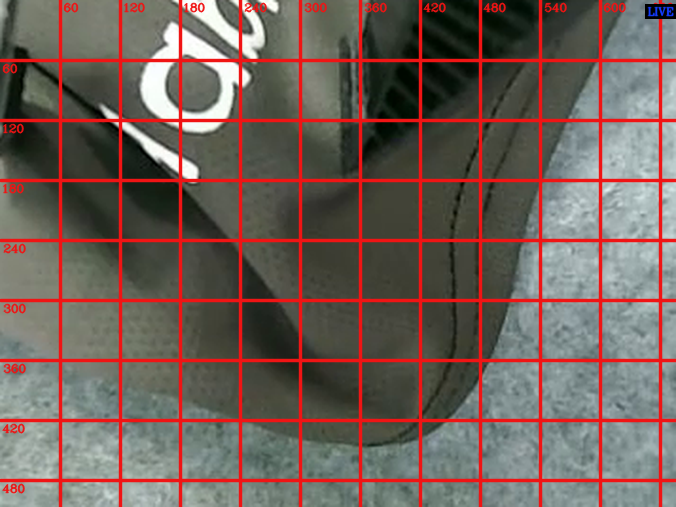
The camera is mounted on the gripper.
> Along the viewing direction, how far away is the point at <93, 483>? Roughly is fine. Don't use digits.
Sixteen centimetres.
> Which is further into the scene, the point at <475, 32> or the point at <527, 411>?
The point at <527, 411>.
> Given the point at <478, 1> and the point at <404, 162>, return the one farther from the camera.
The point at <404, 162>.
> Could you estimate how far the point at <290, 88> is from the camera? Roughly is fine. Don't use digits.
Fifteen centimetres.
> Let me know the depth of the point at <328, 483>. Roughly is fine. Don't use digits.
Sixteen centimetres.
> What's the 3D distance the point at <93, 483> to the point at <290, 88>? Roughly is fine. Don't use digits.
Eight centimetres.
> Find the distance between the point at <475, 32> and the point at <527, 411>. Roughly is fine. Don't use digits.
Eight centimetres.
